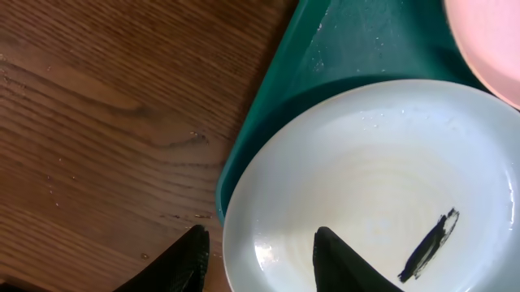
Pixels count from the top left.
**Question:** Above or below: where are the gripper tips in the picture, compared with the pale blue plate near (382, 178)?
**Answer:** Below

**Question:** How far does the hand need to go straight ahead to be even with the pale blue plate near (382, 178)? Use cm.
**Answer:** 6.0 centimeters

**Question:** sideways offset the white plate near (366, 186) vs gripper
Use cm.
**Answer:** Right by 6.3 centimeters

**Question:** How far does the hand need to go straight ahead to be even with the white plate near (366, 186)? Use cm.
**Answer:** 5.9 centimeters

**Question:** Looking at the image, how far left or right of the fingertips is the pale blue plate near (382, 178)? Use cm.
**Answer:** Right by 7.2 centimeters

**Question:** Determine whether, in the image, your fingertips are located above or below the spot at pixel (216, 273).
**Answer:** Above

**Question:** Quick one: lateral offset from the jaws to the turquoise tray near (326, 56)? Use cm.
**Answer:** Right by 3.5 centimeters

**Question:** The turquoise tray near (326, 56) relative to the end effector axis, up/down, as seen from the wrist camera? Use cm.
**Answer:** Up by 5.4 centimeters

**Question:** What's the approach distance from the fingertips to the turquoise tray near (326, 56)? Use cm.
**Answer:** 7.6 centimeters

